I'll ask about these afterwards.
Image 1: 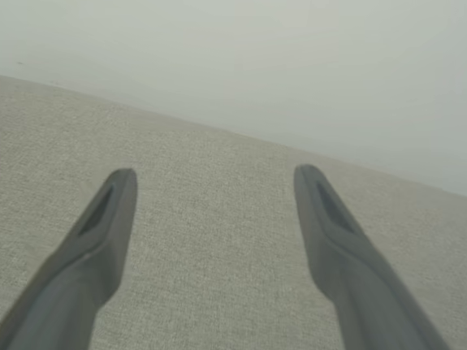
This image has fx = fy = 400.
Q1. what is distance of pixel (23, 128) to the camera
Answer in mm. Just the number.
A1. 377

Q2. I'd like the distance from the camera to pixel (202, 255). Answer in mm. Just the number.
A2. 297

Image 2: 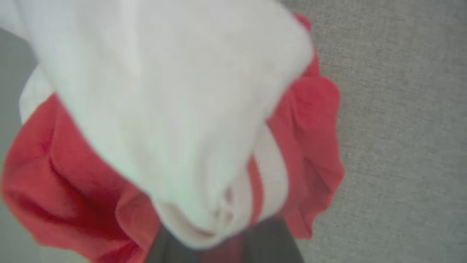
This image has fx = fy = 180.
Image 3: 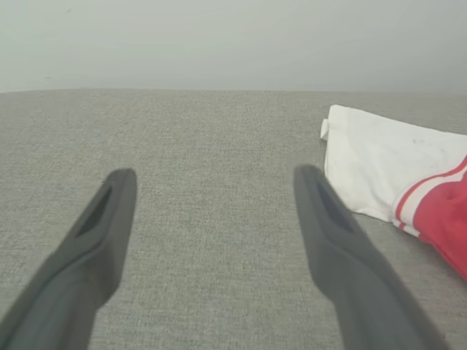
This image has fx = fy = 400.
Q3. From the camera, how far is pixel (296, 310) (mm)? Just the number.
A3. 205

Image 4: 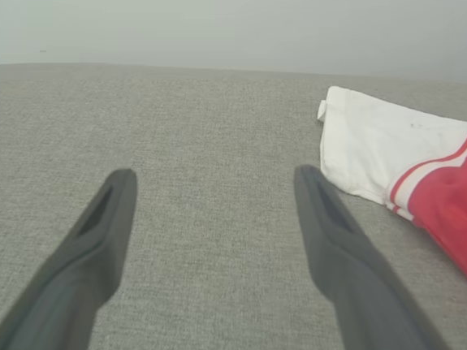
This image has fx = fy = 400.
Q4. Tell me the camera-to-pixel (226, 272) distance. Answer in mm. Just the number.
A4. 208

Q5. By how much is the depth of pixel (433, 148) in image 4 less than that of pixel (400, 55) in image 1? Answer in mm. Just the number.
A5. 309

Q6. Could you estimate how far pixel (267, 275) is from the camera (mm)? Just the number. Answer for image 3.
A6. 222

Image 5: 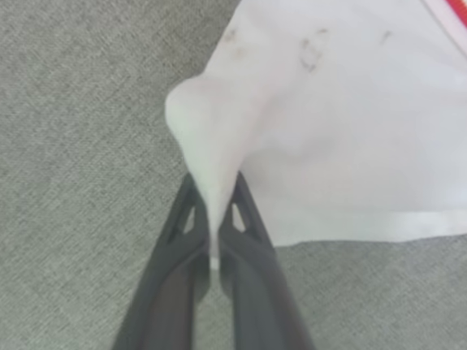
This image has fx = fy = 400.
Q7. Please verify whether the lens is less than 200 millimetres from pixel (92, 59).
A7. yes

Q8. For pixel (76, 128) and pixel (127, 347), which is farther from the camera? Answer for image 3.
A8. pixel (76, 128)

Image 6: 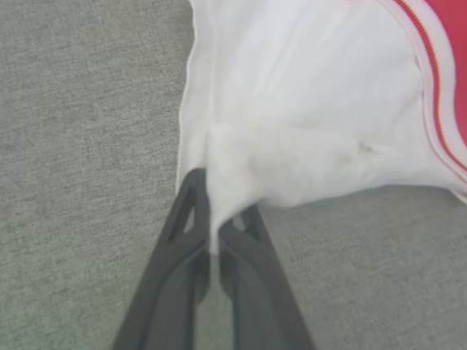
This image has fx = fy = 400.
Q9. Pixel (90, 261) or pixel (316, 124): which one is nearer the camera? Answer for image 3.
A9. pixel (90, 261)

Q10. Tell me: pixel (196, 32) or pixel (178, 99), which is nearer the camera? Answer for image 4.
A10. pixel (178, 99)

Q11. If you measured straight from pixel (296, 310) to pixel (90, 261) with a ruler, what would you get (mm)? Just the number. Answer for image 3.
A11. 152

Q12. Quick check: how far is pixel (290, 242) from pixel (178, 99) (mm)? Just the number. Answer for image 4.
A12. 193

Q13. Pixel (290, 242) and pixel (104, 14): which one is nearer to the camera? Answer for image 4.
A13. pixel (290, 242)

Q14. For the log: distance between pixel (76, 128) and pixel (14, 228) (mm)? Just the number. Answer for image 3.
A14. 130

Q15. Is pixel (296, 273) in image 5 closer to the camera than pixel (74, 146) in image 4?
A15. yes

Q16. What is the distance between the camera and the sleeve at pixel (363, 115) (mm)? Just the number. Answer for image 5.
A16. 123

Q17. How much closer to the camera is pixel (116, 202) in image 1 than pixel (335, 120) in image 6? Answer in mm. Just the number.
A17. 52

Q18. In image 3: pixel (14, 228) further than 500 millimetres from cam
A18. no

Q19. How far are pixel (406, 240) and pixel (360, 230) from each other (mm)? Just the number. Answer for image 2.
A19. 36

